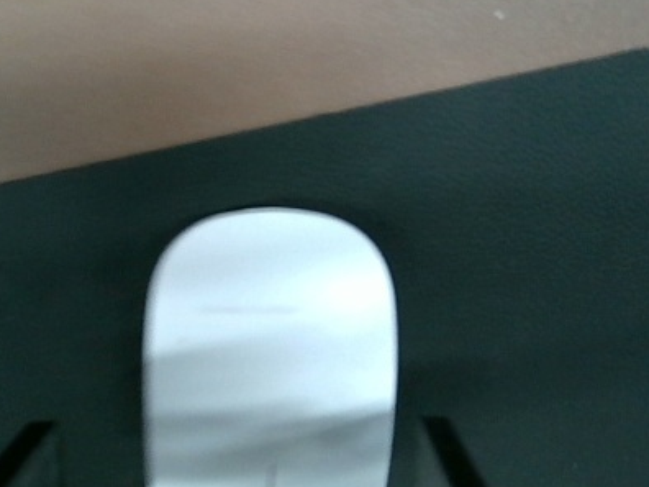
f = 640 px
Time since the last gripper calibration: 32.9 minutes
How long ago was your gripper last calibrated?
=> My gripper was last calibrated 32.9 minutes ago.
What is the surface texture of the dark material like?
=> Finely grained, like leather
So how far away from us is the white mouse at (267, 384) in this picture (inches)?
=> 5.9
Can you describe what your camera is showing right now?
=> I'm looking closely at a smooth, shiny white object with a rounded end, resting on a dark, leathery mat. A plain tan surface shows beyond the mat's edge, and parts of my gripper appear at the bottom of the view.
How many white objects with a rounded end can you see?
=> There is one white object with a rounded end.
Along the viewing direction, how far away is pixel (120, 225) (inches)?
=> 6.0
